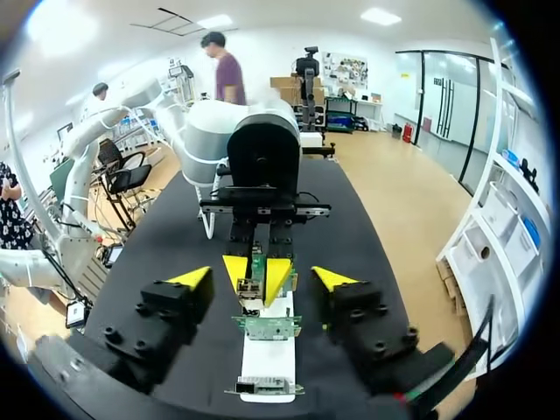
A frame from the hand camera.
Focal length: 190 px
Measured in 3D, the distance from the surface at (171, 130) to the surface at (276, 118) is 33.0 cm.
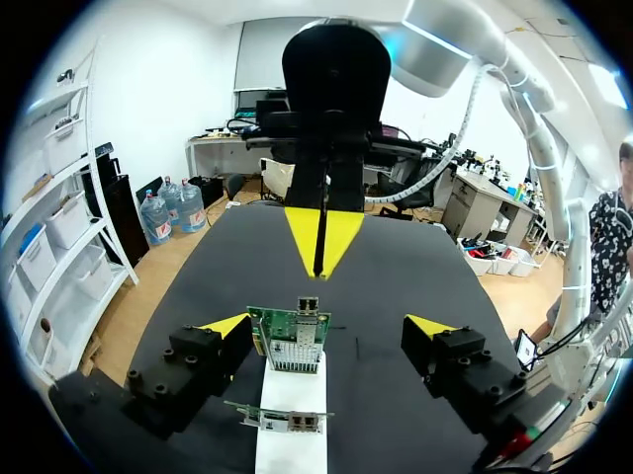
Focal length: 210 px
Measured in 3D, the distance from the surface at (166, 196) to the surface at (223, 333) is 206.4 cm.
